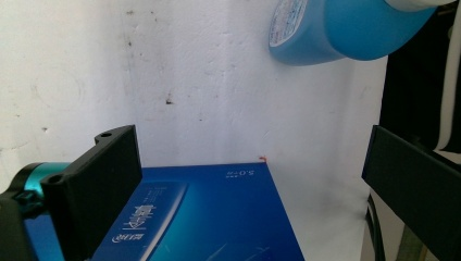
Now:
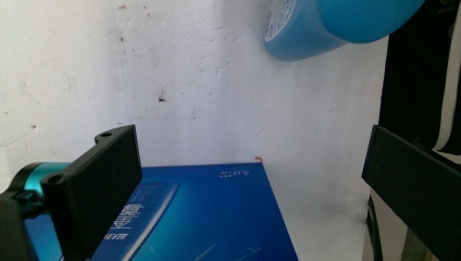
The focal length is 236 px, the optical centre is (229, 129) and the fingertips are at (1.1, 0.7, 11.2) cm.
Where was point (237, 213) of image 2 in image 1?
[245, 214]
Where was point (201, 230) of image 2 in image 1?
[212, 230]
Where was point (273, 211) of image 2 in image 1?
[278, 211]
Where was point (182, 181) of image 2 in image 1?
[190, 181]
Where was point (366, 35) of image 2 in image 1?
[368, 54]
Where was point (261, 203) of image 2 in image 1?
[267, 204]
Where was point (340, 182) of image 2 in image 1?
[341, 180]
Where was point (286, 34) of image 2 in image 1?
[292, 44]
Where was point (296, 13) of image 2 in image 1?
[303, 27]
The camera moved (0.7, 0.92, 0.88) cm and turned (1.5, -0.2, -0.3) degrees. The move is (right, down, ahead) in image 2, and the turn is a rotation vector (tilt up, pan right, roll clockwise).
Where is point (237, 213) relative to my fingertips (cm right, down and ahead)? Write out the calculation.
In image 1: (245, 214)
Lens distortion: small
With the camera's turn undone = (245, 214) rotated by (-1.5, 0.2, 0.3) degrees = (246, 221)
Shift in x = 246 - 237 = 9 px, too small to triangulate
Depth ≈ 18.6 cm
Right of the camera = (x - centre x) · depth / focal length = (237 - 229) · 18.6 / 236 = 0.6 cm
Down from the camera = (y - centre y) · depth / focal length = (213 - 129) · 18.6 / 236 = 6.6 cm
From the fingertips = (right, down, depth) - fingertips = (0.6, 6.6, 18.6) - (1.1, 0.7, 11.2) = (-0.5, 5.9, 7.4) cm
Would the fingertips close on that exact spot? no
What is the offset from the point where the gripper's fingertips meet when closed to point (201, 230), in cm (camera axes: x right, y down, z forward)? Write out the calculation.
In image 1: (212, 230)
Lens distortion: small
With the camera's turn undone = (212, 230) rotated by (-1.5, 0.2, 0.3) degrees = (212, 237)
Shift in x = 212 - 201 = 11 px
Pixels from centre = 212 - 229 = -17 px
Depth = (focal length · move right - pixels from centre · move ahead) / shift = (236 · 0.7 - (-17) · 0.88) / 11 = (165.2 - (-14.96)) / 11 = 180.16 / 11 = 16.4 cm
Right of the camera = (x - centre x) · depth / focal length = (201 - 229) · 16.4 / 236 = -1.9 cm
Down from the camera = (y - centre y) · depth / focal length = (230 - 129) · 16.4 / 236 = 7.0 cm
From the fingertips = (right, down, depth) - fingertips = (-1.9, 7.0, 16.4) - (1.1, 0.7, 11.2) = (-3.0, 6.3, 5.2) cm
Would the fingertips close on that exact spot? no
